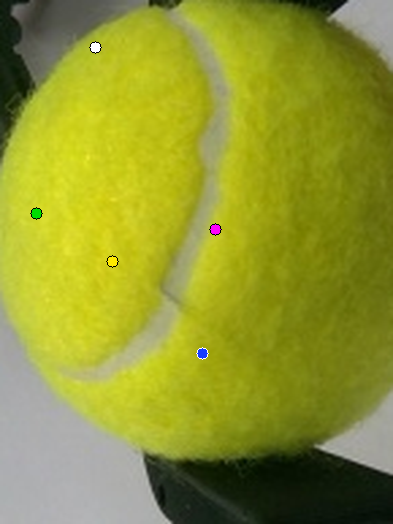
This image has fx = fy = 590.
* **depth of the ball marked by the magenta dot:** 0.070 m
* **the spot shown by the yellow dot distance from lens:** 0.072 m
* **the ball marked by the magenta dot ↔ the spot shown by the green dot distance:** 0.025 m
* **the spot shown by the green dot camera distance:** 0.079 m
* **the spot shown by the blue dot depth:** 0.073 m
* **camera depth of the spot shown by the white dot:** 0.083 m
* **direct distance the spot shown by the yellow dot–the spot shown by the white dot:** 0.032 m
